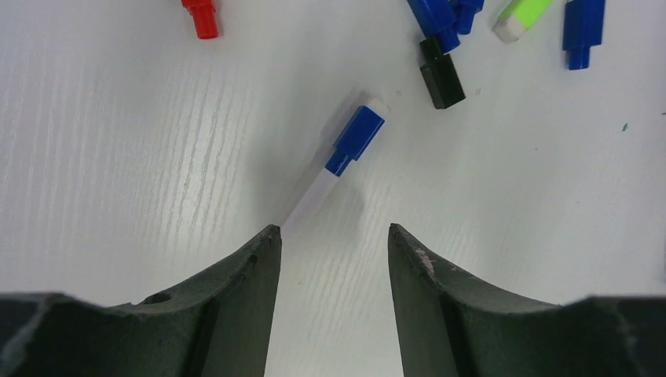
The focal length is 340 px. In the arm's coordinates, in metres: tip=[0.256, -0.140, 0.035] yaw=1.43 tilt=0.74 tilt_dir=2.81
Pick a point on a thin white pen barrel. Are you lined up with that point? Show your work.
Thin white pen barrel: at (324, 182)
Spot straight below the gripper: (325, 217)
Offset right in the image ≈ -0.001 m
Offset up in the image ≈ 0.018 m
Image right, in the arm's axes = (cos(yaw), sin(yaw)) = (cos(1.43), sin(1.43)) = (0.140, 0.990)
Image up, in the arm's axes = (-sin(yaw), cos(yaw)) = (-0.990, 0.140)
Move = offset right × image right + offset up × image up = -0.001 × (0.140, 0.990) + 0.018 × (-0.990, 0.140) = (-0.018, 0.002) m
Target = tip + move = (0.256, -0.140) + (-0.018, 0.002) = (0.238, -0.138) m
Length of the move = √((-0.018)² + 0.002²) = 0.018 m
Lined up (within 0.02 m)? 0.018 < 0.02, so yes
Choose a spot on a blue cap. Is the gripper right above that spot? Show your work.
Blue cap: at (366, 122)
Spot straight below the gripper: (325, 217)
Offset right in the image ≈ 0.017 m
Offset up in the image ≈ 0.048 m
Image right, in the arm's axes = (cos(yaw), sin(yaw)) = (cos(1.43), sin(1.43)) = (0.140, 0.990)
Image up, in the arm's axes = (-sin(yaw), cos(yaw)) = (-0.990, 0.140)
Move = offset right × image right + offset up × image up = 0.017 × (0.140, 0.990) + 0.048 × (-0.990, 0.140) = (-0.045, 0.024) m
Target = tip + move = (0.256, -0.140) + (-0.045, 0.024) = (0.211, -0.116) m
Length of the move = √((-0.045)² + 0.024²) = 0.051 m
Lined up (within 0.02 m)? 0.051 ≥ 0.02, so no
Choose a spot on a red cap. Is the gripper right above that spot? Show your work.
Red cap: at (204, 31)
Spot straight below the gripper: (325, 217)
Offset right in the image ≈ -0.053 m
Offset up in the image ≈ 0.085 m
Image right, in the arm's axes = (cos(yaw), sin(yaw)) = (cos(1.43), sin(1.43)) = (0.140, 0.990)
Image up, in the arm's axes = (-sin(yaw), cos(yaw)) = (-0.990, 0.140)
Move = offset right × image right + offset up × image up = -0.053 × (0.140, 0.990) + 0.085 × (-0.990, 0.140) = (-0.092, -0.041) m
Target = tip + move = (0.256, -0.140) + (-0.092, -0.041) = (0.164, -0.181) m
Length of the move = √((-0.092)² + (-0.041)²) = 0.101 m
Lined up (within 0.02 m)? 0.101 ≥ 0.02, so no
